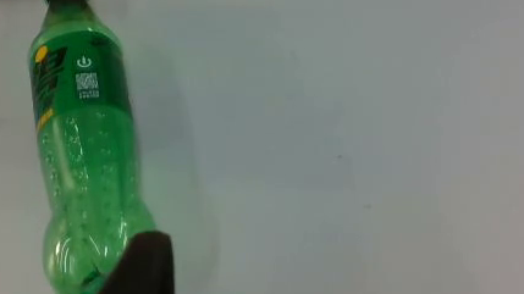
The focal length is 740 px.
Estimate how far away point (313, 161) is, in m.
0.461
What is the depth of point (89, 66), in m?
0.439
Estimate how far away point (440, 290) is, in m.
0.406
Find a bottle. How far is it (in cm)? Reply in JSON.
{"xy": [77, 75], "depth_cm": 43.5}
